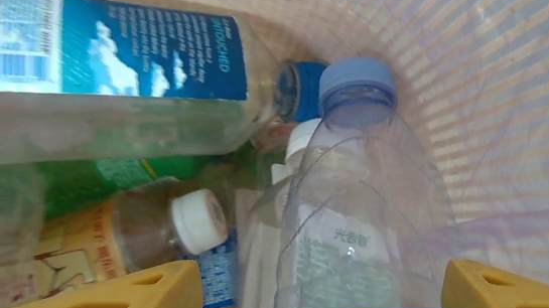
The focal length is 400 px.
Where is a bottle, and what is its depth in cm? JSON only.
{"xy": [106, 80], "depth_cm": 12.9}
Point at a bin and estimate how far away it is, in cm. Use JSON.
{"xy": [498, 6], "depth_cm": 10.7}
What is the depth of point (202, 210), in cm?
19.4
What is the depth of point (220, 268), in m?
0.212
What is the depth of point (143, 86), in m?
0.135
